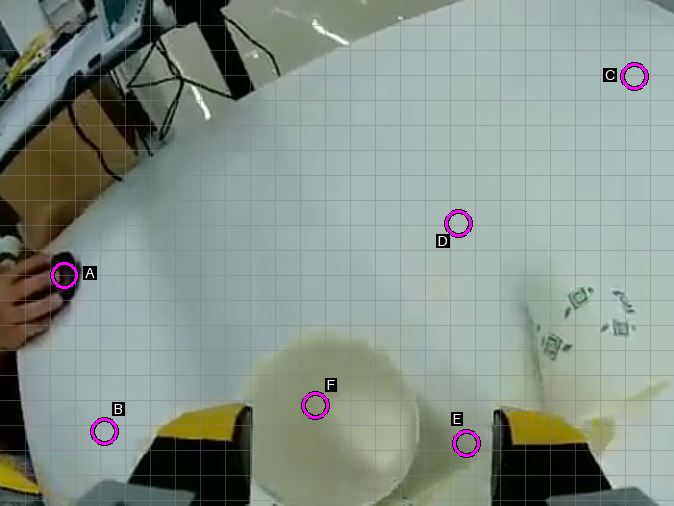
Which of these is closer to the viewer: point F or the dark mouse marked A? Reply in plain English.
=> Point F is nearer the lens.
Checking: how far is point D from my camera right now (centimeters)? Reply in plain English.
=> Depth: 25.9 centimeters.
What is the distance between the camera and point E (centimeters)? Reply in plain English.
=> It's roughly 18.2 centimeters from the lens.
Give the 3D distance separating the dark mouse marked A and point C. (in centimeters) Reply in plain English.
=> About 69.5 centimeters apart.
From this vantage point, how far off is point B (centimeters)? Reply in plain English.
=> 23.2 centimeters.
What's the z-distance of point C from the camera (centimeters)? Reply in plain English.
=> Depth: 30.3 centimeters.
